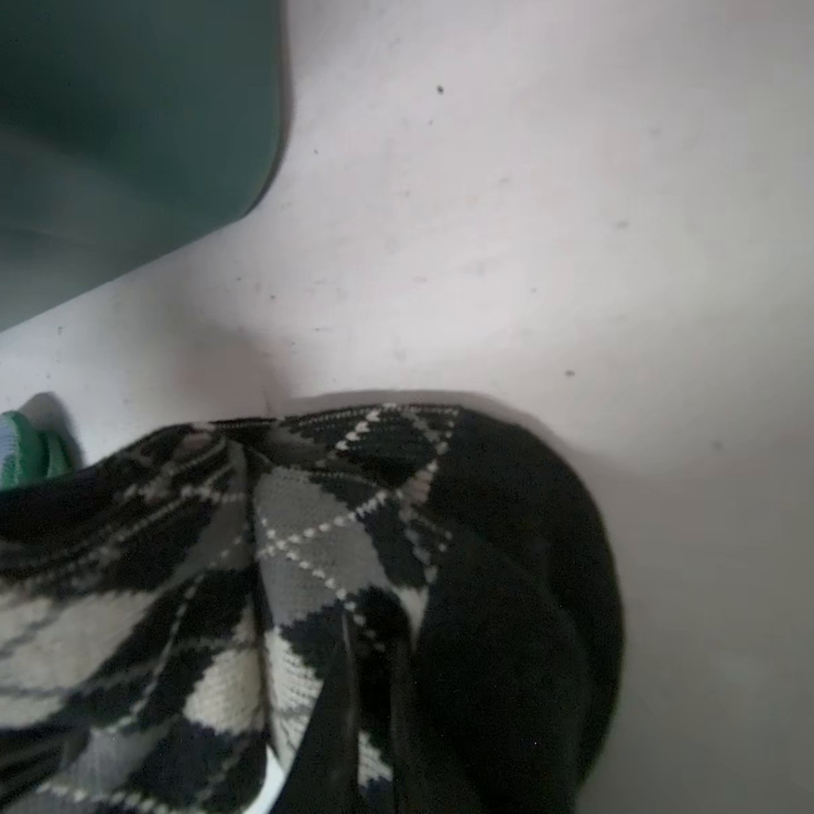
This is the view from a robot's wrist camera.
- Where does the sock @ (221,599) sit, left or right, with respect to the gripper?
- Going by the photo, left.
